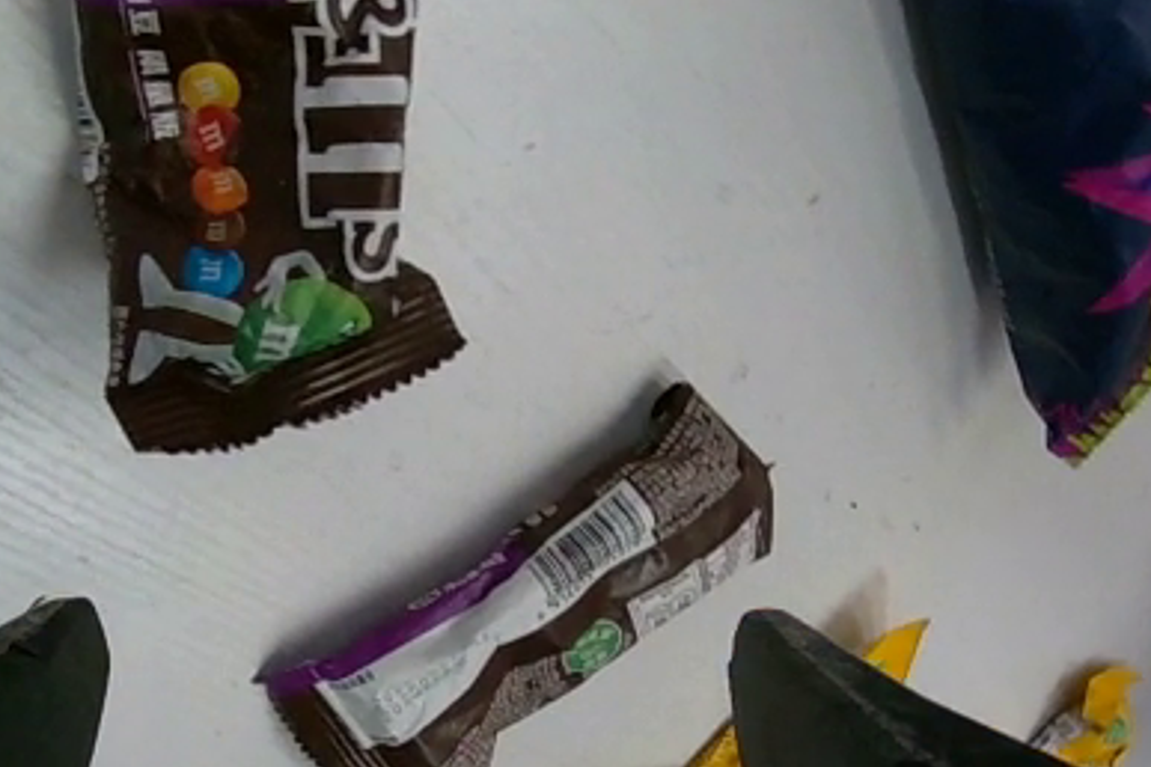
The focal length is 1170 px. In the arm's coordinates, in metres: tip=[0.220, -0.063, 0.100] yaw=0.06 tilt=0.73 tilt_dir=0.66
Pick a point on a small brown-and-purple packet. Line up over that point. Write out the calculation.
Small brown-and-purple packet: pixel (257, 99)
Going straight down, the gripper lands at: (151, 412)
Error right in the picture ≈ 0.013 m
Error up in the picture ≈ 0.056 m
Picture right, in the arm's axes = (cos(yaw), sin(yaw)) = (cos(0.06), sin(0.06)) = (0.998, 0.060)
Picture up, in the arm's axes = (-sin(yaw), cos(yaw)) = (-0.060, 0.998)
Move = error right × picture right + error up × picture up = 0.013 × (0.998, 0.060) + 0.056 × (-0.060, 0.998) = (0.010, 0.057) m
Goal = tip + move = (0.220, -0.063) + (0.010, 0.057) = (0.230, -0.006) m
Length of the move = √(0.010² + 0.057²) = 0.058 m
Lined up before the move (within 0.02 m)? 0.058 ≥ 0.02, so no
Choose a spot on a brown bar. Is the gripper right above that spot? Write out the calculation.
Brown bar: pixel (518, 616)
Going straight down, the gripper lands at: (151, 412)
Error right in the picture ≈ 0.069 m
Error up in the picture ≈ -0.059 m
Picture right, in the arm's axes = (cos(yaw), sin(yaw)) = (cos(0.06), sin(0.06)) = (0.998, 0.060)
Picture up, in the arm's axes = (-sin(yaw), cos(yaw)) = (-0.060, 0.998)
Move = error right × picture right + error up × picture up = 0.069 × (0.998, 0.060) + (-0.059) × (-0.060, 0.998) = (0.072, -0.055) m
Goal = tip + move = (0.220, -0.063) + (0.072, -0.055) = (0.292, -0.118) m
Length of the move = √(0.072² + (-0.055)²) = 0.091 m
Lined up (within 0.02 m)? 0.091 ≥ 0.02, so no
